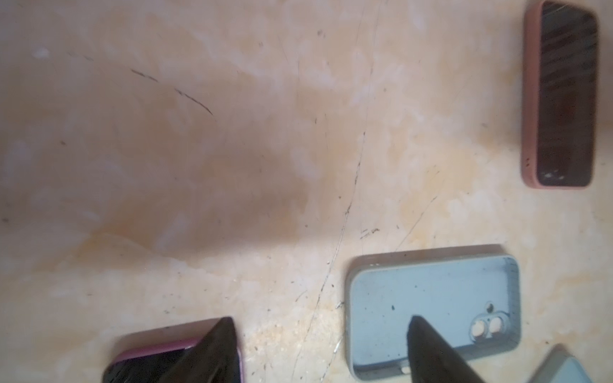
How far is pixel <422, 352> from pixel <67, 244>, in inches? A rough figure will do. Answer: 7 in.
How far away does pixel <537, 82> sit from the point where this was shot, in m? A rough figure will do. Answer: 0.19 m.
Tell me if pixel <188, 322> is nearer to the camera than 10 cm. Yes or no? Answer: No.
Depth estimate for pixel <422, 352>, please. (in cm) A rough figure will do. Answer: 7 cm.
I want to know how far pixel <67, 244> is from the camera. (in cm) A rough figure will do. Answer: 14 cm.
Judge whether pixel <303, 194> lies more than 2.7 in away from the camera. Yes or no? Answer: Yes.
